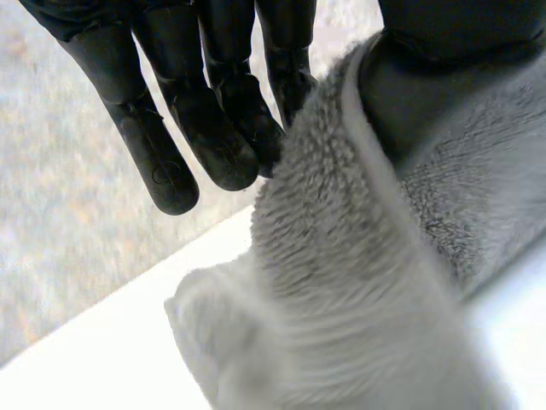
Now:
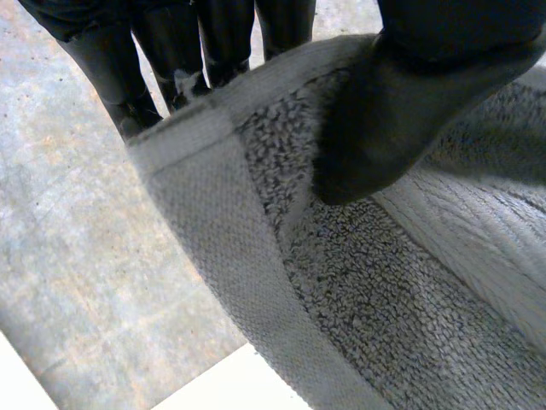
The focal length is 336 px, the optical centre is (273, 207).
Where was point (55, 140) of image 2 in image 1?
out of view
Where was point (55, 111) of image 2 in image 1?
out of view
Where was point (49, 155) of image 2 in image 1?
out of view
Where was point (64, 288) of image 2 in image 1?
out of view
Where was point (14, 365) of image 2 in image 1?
out of view
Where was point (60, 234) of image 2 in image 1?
out of view
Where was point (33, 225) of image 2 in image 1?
out of view
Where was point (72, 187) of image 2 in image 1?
out of view
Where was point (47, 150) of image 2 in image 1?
out of view
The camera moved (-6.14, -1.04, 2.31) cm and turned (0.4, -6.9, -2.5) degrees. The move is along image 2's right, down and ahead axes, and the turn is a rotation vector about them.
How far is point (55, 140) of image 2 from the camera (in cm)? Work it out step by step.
In image 1: out of view, so can't triangulate
Depth by eye ≈ 51.2 cm
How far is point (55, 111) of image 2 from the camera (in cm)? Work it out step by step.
In image 1: out of view, so can't triangulate
Depth by eye ≈ 50.8 cm
